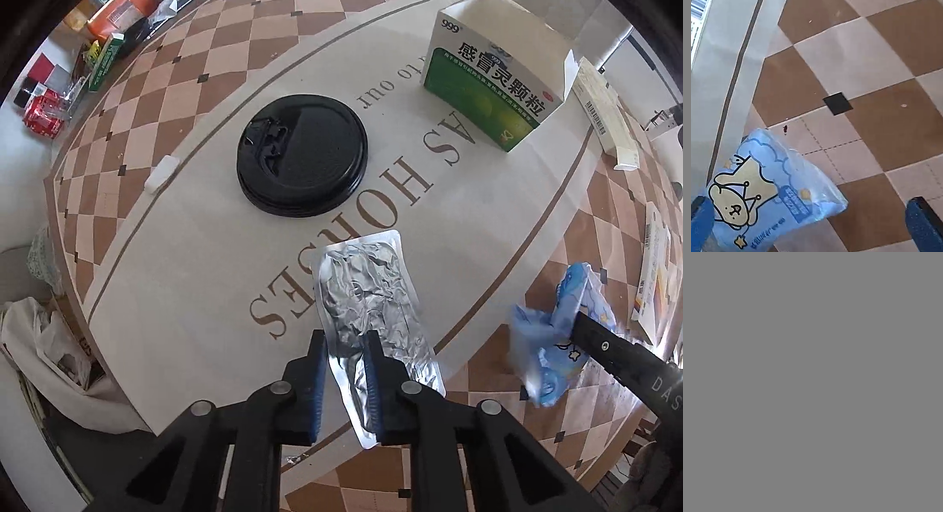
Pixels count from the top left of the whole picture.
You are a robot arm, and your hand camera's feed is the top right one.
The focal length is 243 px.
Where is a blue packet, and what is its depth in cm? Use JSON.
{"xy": [768, 198], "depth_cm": 12.4}
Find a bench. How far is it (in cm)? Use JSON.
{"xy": [889, 60], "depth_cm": 13.9}
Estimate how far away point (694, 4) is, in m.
0.170
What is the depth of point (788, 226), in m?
0.122
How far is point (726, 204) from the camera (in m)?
0.128
